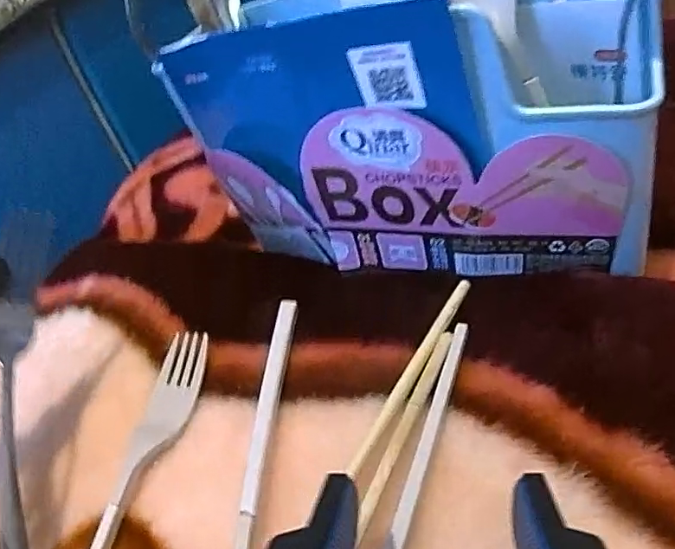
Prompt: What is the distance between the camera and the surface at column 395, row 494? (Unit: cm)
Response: about 14.6 centimeters

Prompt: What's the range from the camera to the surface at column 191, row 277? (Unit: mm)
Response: about 266 millimeters

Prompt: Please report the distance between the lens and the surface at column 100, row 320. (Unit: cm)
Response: about 27.6 centimeters

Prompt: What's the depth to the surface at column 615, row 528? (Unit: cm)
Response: about 11.4 centimeters

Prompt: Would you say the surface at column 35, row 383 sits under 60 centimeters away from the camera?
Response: yes

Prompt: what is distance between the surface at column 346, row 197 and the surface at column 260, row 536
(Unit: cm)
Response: about 12.1 centimeters

